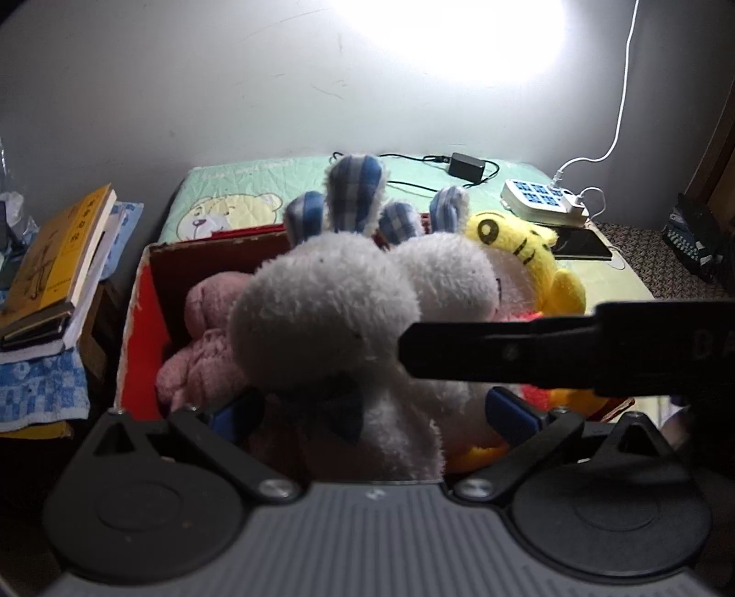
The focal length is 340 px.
Please estimate how far the spot at (161, 277) lies from the spot at (521, 241).
A. 0.465 metres
B. 0.875 metres
C. 1.647 metres
D. 0.247 metres
Answer:
D
Find the depth of the spot at (593, 269).
A. 0.173 metres
B. 0.477 metres
C. 0.340 metres
D. 0.243 metres
Answer:
B
What's the z-distance of the spot at (209, 446) from the camera?
A. 0.071 metres
B. 0.283 metres
C. 0.142 metres
D. 0.036 metres
Answer:
A
What is the depth value of the spot at (161, 277)?
A. 0.384 metres
B. 0.206 metres
Answer:
B
please estimate depth for the spot at (486, 203)
A. 0.060 metres
B. 0.126 metres
C. 0.554 metres
D. 0.264 metres
Answer:
C
Which is further into the scene, the spot at (371, 21) or the spot at (521, 241)?
A. the spot at (521, 241)
B. the spot at (371, 21)
Answer:
B
From this vantage point, how far off is the spot at (546, 432)?
A. 0.079 metres
B. 0.056 metres
C. 0.039 metres
D. 0.028 metres
Answer:
A
